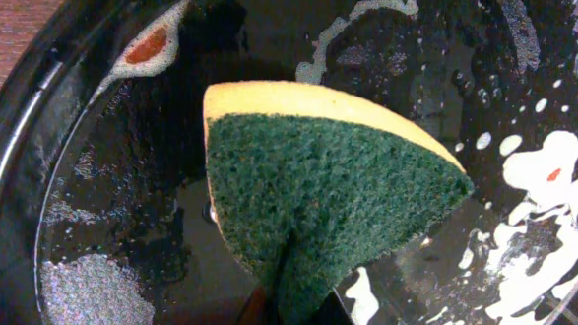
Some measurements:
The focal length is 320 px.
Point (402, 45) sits 14 centimetres from the camera.
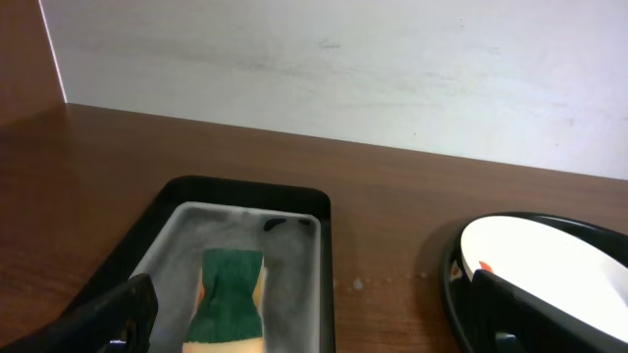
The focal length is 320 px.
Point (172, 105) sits 64 centimetres from the camera.
